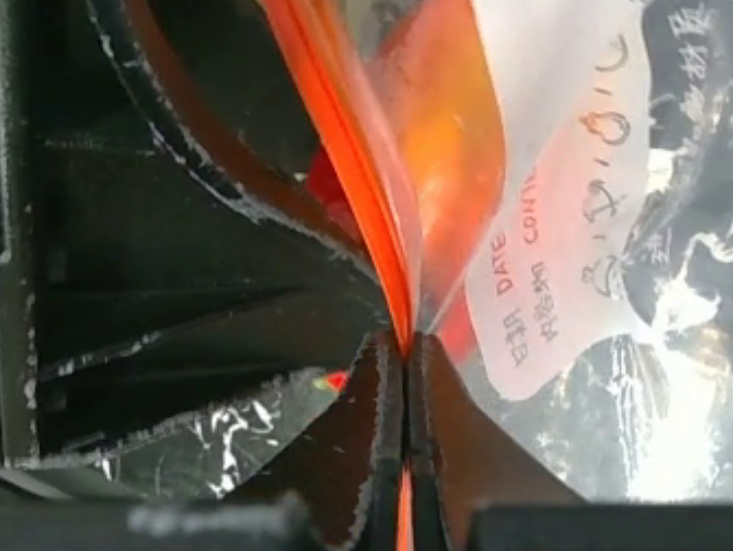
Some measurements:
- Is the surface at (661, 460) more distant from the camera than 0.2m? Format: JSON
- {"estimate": true}
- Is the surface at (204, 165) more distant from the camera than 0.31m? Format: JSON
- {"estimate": false}
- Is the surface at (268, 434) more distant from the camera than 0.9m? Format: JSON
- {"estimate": false}
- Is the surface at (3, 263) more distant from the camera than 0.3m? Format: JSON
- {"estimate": false}
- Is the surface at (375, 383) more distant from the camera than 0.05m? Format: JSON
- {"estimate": true}
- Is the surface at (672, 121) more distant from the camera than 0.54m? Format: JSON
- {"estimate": false}
